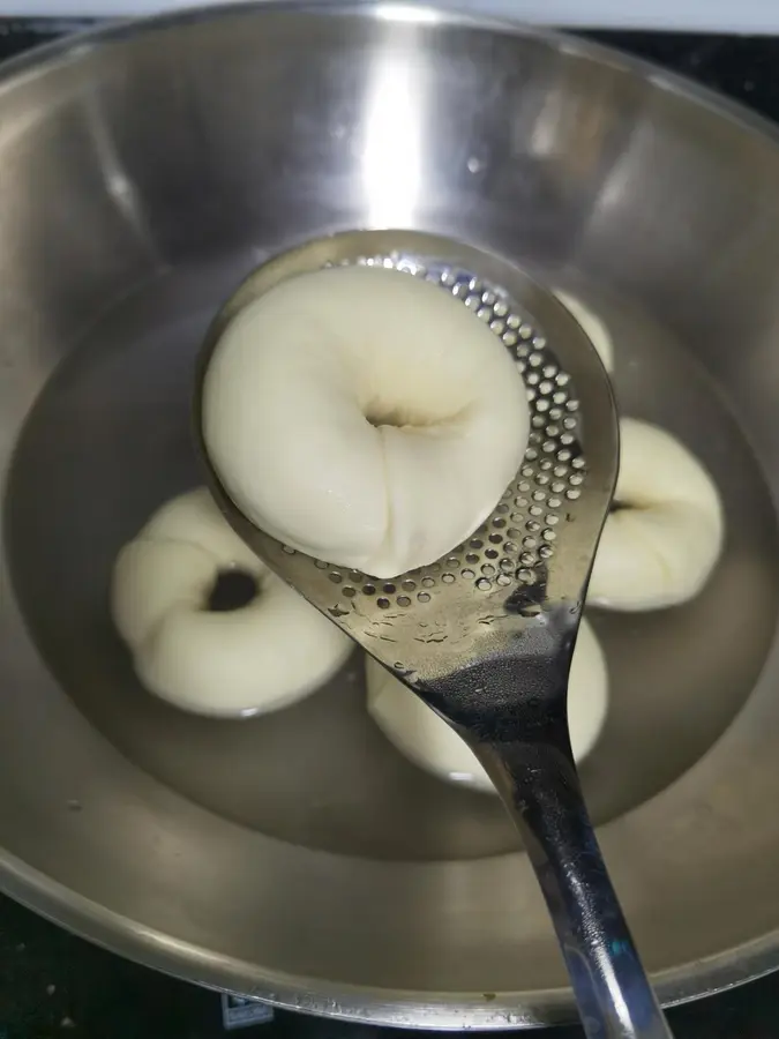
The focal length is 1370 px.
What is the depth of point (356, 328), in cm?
39.5
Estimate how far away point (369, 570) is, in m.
0.39
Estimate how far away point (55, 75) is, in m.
0.46
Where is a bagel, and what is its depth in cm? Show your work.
Pixel: (364, 417)
Opposite edges: (209, 364), (516, 470)
Size in pixels = √((516 − 209)² + (470 − 364)²) = 325 px
True size ≈ 9.2 cm
Distance from the camera = focal length × true size / size in pixels = 1370 × 9.2 / 325 = 38.8 cm
